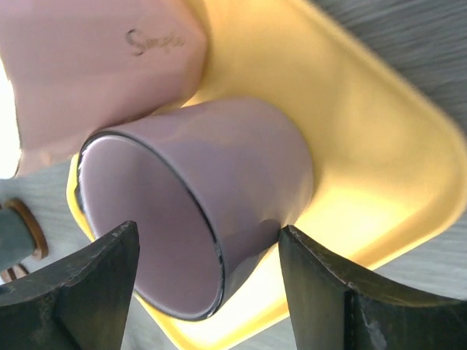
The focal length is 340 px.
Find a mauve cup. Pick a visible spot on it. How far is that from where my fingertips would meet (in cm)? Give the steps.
Where the fingertips would meet: pixel (208, 230), depth ≈ 14.9 cm
Mauve cup: pixel (197, 171), depth ≈ 11.6 cm
Ahead = object depth − fingertip depth = 11.6 − 14.9 = -3.3 cm
Right of the fingertips ≈ -0.3 cm
Down from the fingertips ≈ -2.4 cm
Total distance = √(ahead² + right² + down²) = √((-3.3)² + (-0.3)² + (-2.4)²) = 4.1 cm
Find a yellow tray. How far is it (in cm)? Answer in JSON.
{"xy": [393, 158], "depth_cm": 14.6}
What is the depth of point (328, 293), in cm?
8.6
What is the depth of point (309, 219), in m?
0.188
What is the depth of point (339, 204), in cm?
17.2
